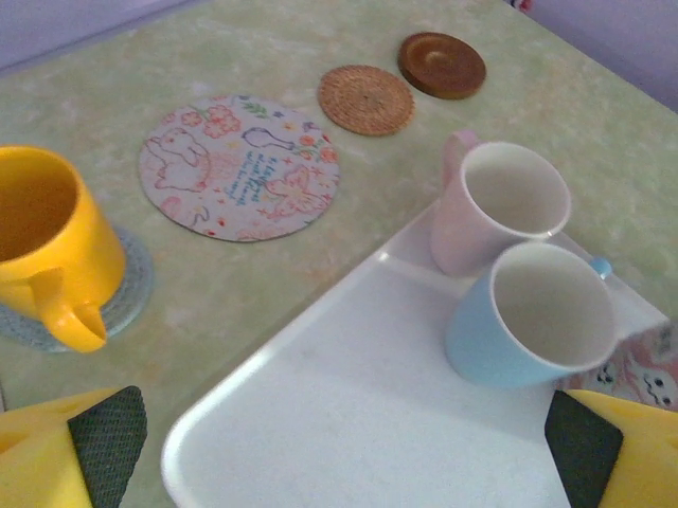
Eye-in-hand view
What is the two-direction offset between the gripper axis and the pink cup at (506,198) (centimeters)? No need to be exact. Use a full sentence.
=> The sideways and vertical offset from the gripper's axis to the pink cup at (506,198) is 13 centimeters to the right and 5 centimeters down.
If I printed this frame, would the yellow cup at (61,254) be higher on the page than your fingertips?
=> Yes.
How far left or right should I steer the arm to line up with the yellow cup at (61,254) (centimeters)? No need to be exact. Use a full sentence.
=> The arm's lateral step to align the jaws with the yellow cup at (61,254) is 16 centimeters to the left.
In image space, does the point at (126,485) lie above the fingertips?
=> No.
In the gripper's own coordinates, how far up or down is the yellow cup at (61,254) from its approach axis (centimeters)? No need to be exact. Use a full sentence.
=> The up/down offset of the yellow cup at (61,254) from the tool axis, in the tool frame, is 4 centimeters down.
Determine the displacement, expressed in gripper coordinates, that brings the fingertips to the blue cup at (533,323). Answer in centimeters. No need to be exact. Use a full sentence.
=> Using the gripper's own axes, the move from the fingertips to the blue cup at (533,323) is 14 centimeters to the right, 13 centimeters down and 18 centimeters forward.
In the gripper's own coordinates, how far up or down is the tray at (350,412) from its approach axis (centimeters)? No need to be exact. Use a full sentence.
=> In the gripper's own frame, the vertical correction needed to align with the tray at (350,412) is 17 centimeters down.
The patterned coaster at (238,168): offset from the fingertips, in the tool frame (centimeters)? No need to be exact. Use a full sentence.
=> Measured from the fingertips in the gripper's frame, the patterned coaster at (238,168) lies 10 centimeters to the left, 5 centimeters down and 31 centimeters forward.
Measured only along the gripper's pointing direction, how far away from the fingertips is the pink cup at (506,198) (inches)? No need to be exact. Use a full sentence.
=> Along the tool axis, the pink cup at (506,198) sits beyond the tool tip by 10 inches.
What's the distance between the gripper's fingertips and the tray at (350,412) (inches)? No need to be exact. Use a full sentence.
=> Distance from the claw tips to the tray at (350,412) is estimated at 9 inches.
